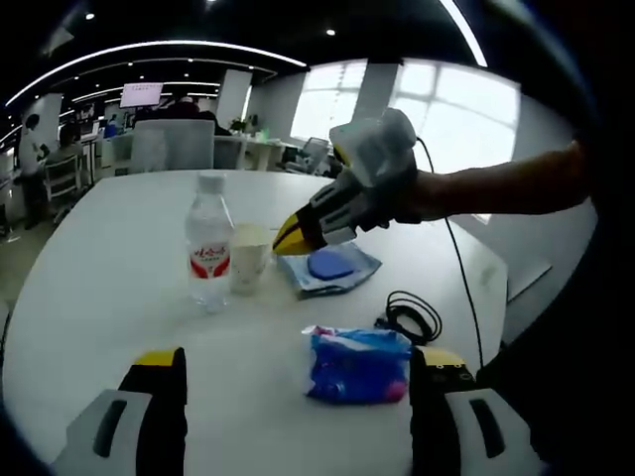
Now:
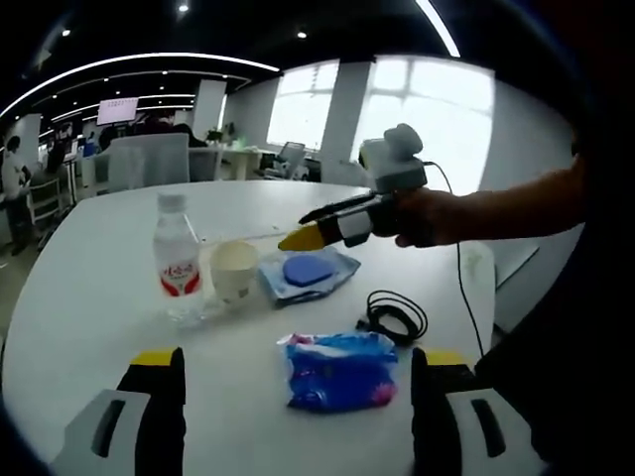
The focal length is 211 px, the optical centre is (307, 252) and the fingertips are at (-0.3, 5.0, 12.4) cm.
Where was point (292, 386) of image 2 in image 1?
[313, 376]
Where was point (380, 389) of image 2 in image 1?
[394, 385]
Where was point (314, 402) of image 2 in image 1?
[332, 393]
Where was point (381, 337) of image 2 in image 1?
[399, 336]
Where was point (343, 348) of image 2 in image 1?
[364, 343]
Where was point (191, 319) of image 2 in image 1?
[216, 304]
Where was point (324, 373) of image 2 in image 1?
[344, 365]
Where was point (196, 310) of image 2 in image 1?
[222, 295]
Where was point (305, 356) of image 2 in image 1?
[329, 347]
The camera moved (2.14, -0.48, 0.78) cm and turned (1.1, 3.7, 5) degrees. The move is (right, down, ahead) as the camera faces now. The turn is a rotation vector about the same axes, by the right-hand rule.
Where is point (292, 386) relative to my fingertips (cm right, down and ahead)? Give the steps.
In image 1: (313, 376)
Lens distortion: too large to triangulate
Depth by eye ~ 19.7 cm
Right of the camera ~ -1.7 cm
Down from the camera ~ 14.6 cm
From the fingertips = (right, down, depth) - fingertips = (-1.7, 14.6, 19.7) - (-0.3, 5.0, 12.4) = (-1.4, 9.6, 7.3) cm
Between the fingers? no
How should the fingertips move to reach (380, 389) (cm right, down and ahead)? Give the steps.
In image 1: (394, 385)
Lens distortion: too large to triangulate
Depth by eye ~ 19.7 cm
Right of the camera ~ 8.4 cm
Down from the camera ~ 15.9 cm
From the fingertips = (right, down, depth) - fingertips = (8.4, 15.9, 19.7) - (-0.3, 5.0, 12.4) = (8.7, 10.9, 7.3) cm
Between the fingers? no
